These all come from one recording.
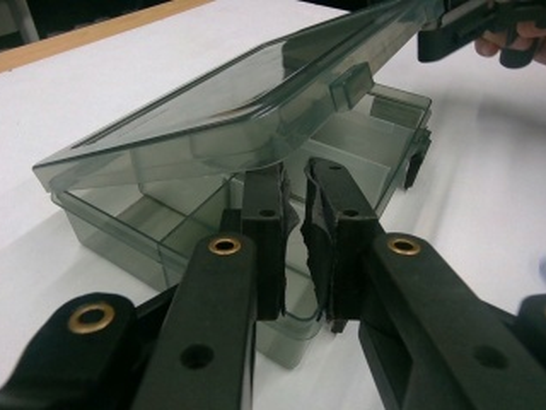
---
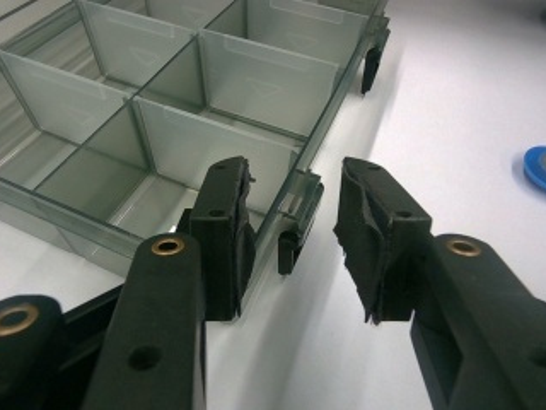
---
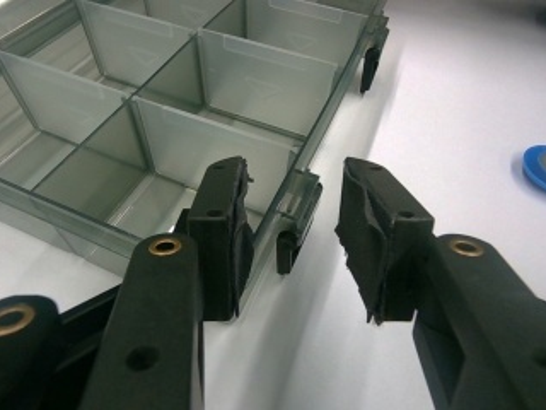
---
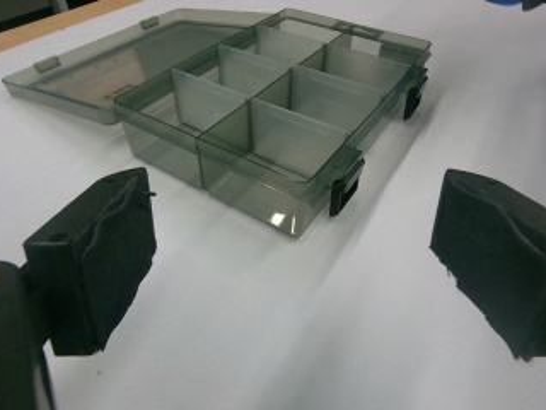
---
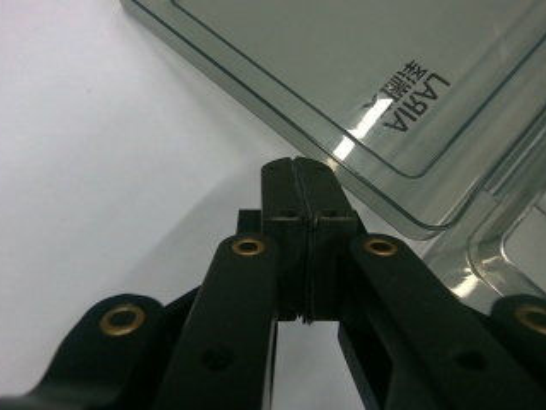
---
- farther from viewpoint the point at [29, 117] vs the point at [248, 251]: The point at [29, 117]
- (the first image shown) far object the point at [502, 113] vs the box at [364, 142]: The point at [502, 113]
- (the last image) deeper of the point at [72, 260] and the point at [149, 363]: The point at [72, 260]
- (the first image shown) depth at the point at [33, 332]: 6.0 inches
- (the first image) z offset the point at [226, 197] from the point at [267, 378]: 1.0 inches
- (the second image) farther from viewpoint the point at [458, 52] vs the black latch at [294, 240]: The point at [458, 52]
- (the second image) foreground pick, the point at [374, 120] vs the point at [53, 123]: The point at [53, 123]
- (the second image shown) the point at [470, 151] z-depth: 7.1 inches
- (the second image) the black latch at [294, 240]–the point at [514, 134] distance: 5.9 inches
